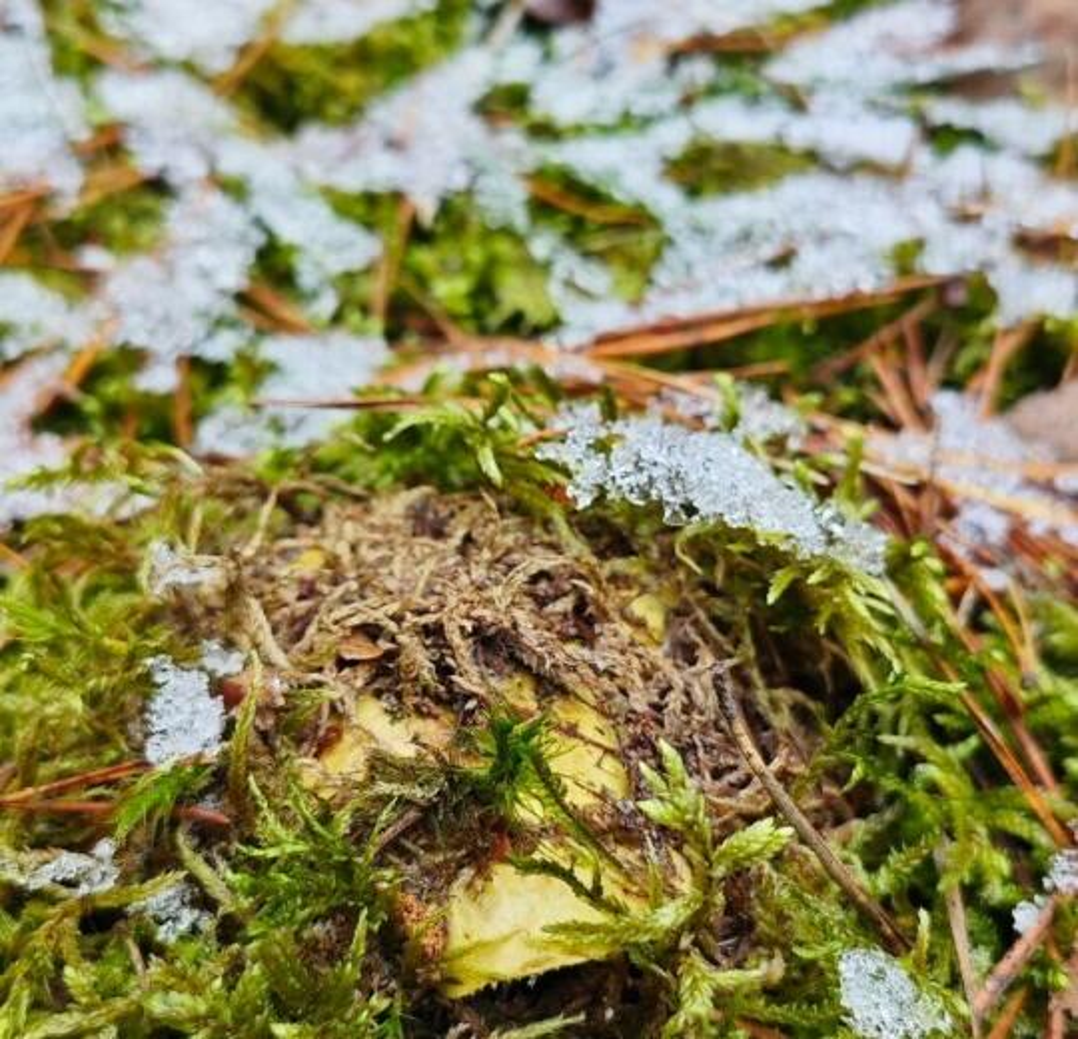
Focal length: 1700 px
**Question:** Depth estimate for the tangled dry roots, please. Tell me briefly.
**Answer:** The tangled dry roots sits about 23.7 cm away.

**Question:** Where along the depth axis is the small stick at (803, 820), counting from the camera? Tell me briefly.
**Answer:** Looks like 23.6 cm.

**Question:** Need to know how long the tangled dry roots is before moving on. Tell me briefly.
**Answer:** I'd guess 9.2 cm.

